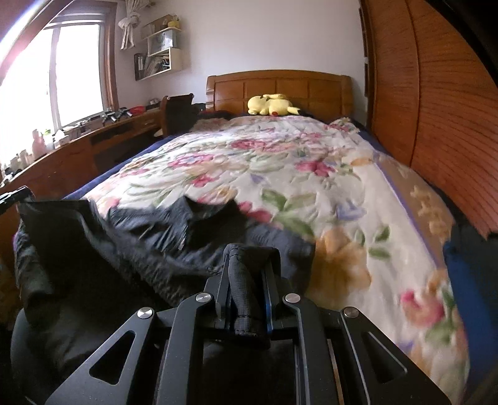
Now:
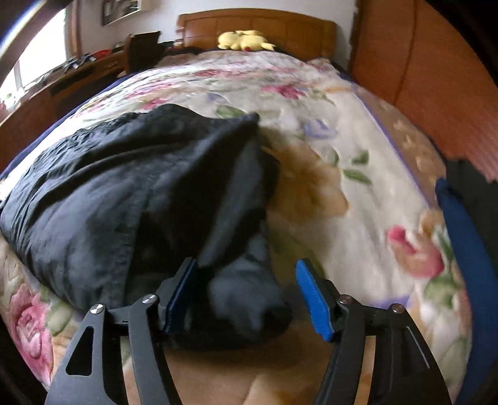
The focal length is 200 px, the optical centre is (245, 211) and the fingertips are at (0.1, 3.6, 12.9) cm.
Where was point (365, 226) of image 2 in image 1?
[383, 294]
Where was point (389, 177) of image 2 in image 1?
[405, 247]
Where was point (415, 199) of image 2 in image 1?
[425, 262]
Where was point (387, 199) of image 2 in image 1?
[402, 267]
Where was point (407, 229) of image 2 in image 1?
[417, 290]
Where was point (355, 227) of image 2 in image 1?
[375, 296]
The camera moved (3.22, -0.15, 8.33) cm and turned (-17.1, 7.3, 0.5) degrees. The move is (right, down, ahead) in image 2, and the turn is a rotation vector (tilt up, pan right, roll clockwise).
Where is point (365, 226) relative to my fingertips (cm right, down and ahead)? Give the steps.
Same point in image 1: (383, 294)
Lens distortion: too large to triangulate
Estimated depth ≈ 19.0 cm
Right of the camera ≈ 13.3 cm
Down from the camera ≈ 1.7 cm
Offset = (right, down, depth) - fingertips = (13.3, 1.7, 19.0) - (0.1, 3.6, 12.9) = (13.2, -1.9, 6.1) cm
Between the fingers? no
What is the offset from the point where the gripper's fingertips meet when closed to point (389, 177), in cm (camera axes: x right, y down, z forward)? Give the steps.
Same point in image 1: (405, 247)
Lens distortion: too large to triangulate
Estimated depth ≈ 23.8 cm
Right of the camera ≈ 21.7 cm
Down from the camera ≈ -5.2 cm
Offset = (right, down, depth) - fingertips = (21.7, -5.2, 23.8) - (0.1, 3.6, 12.9) = (21.6, -8.8, 10.9) cm
Between the fingers? no
